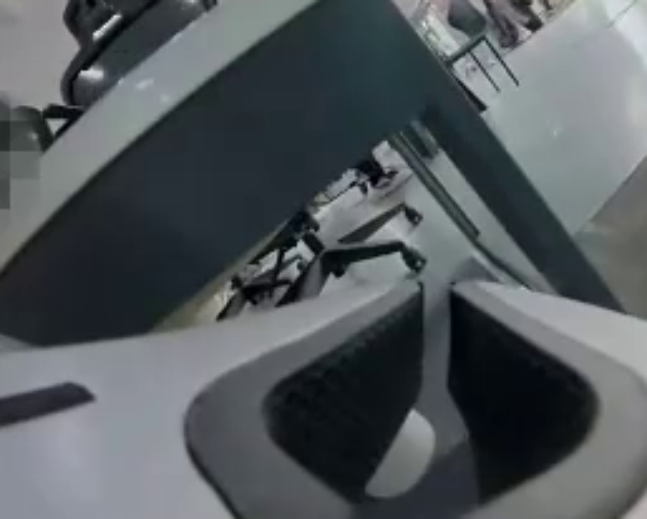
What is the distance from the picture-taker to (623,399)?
0.171 ft

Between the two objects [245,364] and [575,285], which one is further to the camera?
[575,285]

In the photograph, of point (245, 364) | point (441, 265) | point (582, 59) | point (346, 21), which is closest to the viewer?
point (245, 364)

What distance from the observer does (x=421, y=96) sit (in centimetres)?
18.0

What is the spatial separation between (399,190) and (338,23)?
2032 millimetres

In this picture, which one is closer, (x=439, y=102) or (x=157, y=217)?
(x=439, y=102)

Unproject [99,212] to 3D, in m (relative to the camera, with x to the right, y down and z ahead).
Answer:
(-0.123, -0.018, 0.210)

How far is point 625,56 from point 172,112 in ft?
4.947

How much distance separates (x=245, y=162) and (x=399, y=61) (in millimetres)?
96

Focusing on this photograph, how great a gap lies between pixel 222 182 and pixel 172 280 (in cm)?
6.2

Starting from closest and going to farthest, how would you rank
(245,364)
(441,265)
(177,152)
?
(245,364)
(177,152)
(441,265)

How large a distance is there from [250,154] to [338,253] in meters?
0.997

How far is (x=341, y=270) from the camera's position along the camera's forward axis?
1261mm

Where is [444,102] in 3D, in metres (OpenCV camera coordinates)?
(0.062, -0.080, 0.180)

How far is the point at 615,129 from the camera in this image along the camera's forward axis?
68.9 centimetres

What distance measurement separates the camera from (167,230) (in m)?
0.211

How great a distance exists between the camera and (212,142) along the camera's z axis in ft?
0.640

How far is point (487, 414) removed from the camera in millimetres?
95

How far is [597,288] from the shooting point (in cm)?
20.9

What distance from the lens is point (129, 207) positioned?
208 mm

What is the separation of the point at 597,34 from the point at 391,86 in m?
2.191

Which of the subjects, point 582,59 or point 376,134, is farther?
point 582,59

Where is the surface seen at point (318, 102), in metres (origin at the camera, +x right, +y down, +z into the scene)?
(-0.005, -0.078, 0.186)
